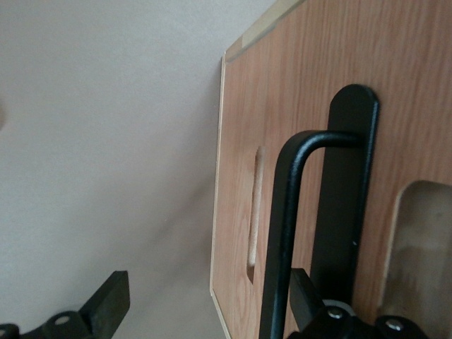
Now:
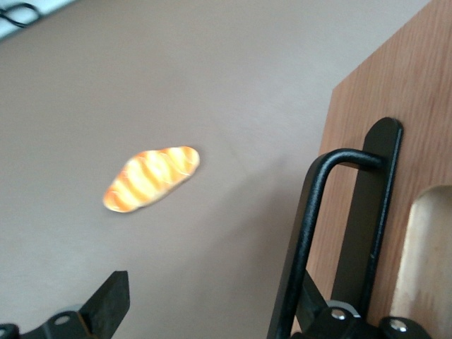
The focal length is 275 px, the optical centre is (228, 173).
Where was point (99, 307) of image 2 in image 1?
on the gripper
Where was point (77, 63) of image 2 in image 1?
out of view
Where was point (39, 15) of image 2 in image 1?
out of view
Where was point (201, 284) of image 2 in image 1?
[54, 251]
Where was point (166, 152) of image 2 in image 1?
out of view
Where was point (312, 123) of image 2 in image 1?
[137, 41]
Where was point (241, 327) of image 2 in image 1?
hidden
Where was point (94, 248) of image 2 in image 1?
out of view
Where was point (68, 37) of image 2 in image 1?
out of view
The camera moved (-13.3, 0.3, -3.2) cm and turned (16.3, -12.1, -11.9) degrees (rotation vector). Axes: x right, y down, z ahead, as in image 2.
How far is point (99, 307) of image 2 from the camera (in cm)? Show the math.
In image 1: it moves with the camera, so can't triangulate
Estimated depth ≈ 11.4 cm
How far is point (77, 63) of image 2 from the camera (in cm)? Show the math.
In image 1: out of view, so can't triangulate
Estimated depth ≈ 39.0 cm
